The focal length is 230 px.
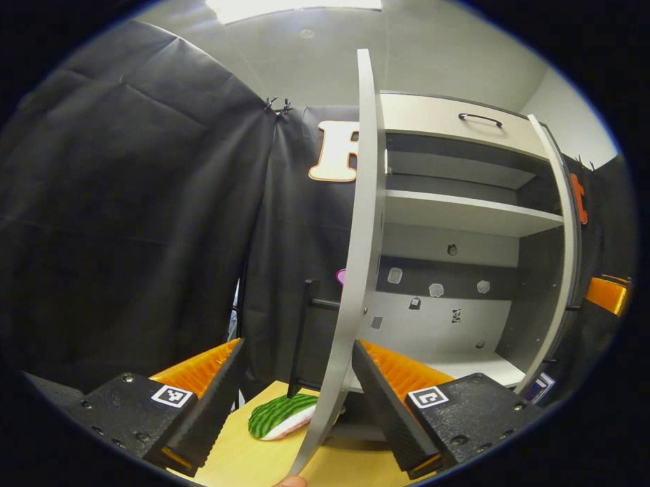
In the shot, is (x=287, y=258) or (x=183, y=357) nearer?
(x=183, y=357)

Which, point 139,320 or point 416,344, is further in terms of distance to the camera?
point 416,344

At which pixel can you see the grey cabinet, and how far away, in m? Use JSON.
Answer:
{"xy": [464, 214], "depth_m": 0.431}

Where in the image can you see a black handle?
(481, 118)

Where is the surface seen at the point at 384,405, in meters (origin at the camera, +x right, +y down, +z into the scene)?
(0.029, 0.081, 0.072)

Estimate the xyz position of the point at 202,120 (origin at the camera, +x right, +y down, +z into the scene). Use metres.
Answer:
(-0.318, -0.379, 0.444)

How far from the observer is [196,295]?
1.568 ft

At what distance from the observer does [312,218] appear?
756 millimetres

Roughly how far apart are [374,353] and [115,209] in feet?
1.582

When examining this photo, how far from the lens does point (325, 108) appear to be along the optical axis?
2.697 ft

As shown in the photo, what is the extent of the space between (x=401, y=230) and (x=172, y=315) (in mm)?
665

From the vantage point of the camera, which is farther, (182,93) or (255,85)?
(255,85)

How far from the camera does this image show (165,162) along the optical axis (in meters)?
0.373

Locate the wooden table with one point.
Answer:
(248,458)

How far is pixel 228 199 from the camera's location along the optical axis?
582 mm

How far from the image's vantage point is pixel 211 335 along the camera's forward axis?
52.3 centimetres

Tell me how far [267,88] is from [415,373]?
7.082 feet

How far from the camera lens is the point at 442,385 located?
0.225 ft

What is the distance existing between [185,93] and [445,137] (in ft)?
2.117

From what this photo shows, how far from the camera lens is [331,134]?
0.781 metres
